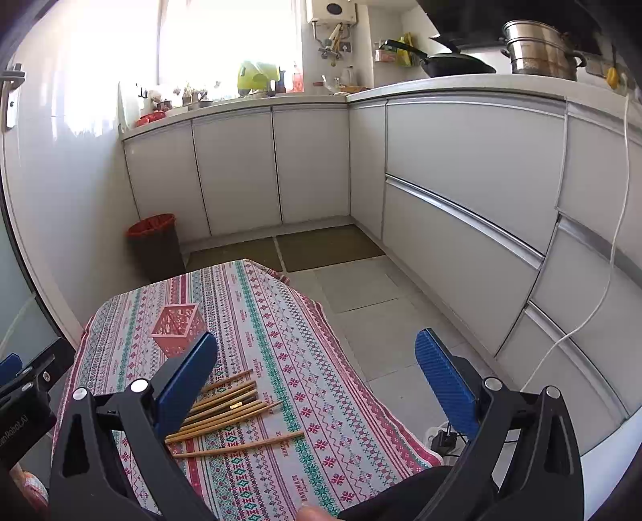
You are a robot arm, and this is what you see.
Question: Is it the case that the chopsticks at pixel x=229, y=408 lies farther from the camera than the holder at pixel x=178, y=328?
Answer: No.

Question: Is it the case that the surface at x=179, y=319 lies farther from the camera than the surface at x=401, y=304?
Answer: No.

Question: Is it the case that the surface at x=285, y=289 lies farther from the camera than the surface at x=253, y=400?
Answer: Yes.

